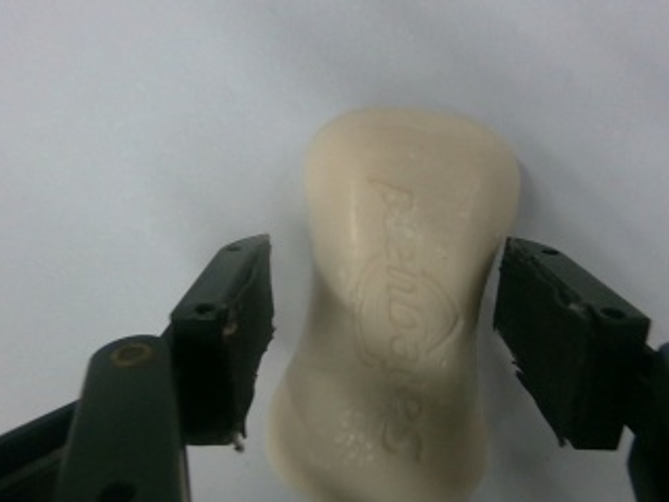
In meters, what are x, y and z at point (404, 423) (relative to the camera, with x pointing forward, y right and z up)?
(0.092, 0.014, -0.035)

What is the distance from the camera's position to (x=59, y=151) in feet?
0.436

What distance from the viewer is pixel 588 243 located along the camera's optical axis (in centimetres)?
12.5

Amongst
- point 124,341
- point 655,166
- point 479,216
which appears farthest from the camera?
point 655,166

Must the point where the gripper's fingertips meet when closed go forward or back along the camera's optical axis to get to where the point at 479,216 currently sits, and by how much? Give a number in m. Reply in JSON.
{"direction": "back", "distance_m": 0.023}

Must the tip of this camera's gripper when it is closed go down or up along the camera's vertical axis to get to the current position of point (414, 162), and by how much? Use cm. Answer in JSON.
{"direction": "up", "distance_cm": 2.5}

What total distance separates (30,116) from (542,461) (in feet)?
0.581

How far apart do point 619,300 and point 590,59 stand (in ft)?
0.285

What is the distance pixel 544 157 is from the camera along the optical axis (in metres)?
0.126

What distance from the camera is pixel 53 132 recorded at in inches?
5.24

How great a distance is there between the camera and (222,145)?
0.131m

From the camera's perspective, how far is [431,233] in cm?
8.0

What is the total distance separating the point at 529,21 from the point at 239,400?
126 millimetres

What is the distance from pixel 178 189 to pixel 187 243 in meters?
0.016

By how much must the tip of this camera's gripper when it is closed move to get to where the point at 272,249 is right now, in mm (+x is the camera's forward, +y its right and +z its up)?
(17, -28, 7)

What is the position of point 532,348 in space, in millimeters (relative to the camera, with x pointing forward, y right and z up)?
(84, 37, -18)

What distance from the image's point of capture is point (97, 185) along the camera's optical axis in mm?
132

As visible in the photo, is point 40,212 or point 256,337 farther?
point 40,212

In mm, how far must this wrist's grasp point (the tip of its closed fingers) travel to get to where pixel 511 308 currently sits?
33

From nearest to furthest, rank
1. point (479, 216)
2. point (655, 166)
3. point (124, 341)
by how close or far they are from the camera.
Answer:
point (124, 341) < point (479, 216) < point (655, 166)

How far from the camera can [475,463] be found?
0.096 m

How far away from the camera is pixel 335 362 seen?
80 mm

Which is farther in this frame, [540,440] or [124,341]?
[540,440]

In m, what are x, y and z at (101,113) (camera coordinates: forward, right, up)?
(0.133, -0.068, 0.040)

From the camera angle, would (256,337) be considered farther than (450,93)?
No

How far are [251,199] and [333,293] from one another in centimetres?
5.8

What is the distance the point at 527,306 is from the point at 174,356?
2.48 inches
